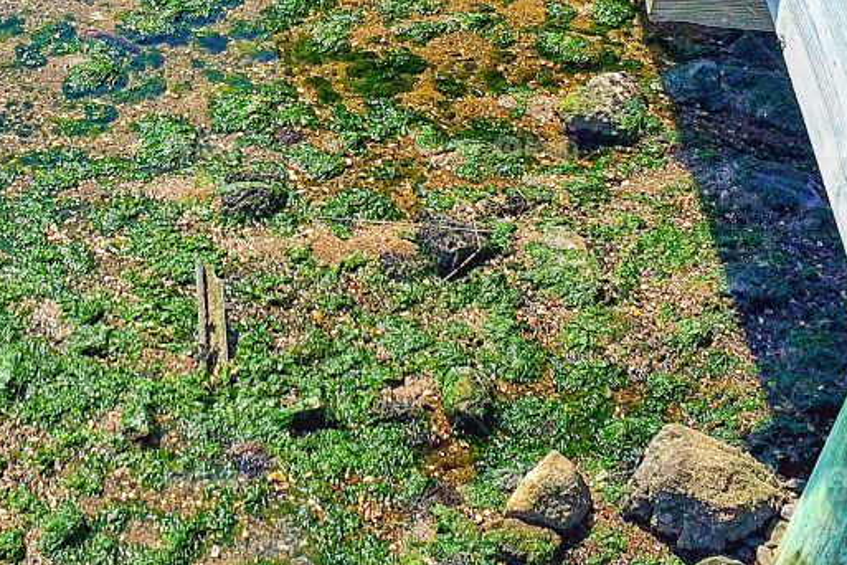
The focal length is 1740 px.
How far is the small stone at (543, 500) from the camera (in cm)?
493.0
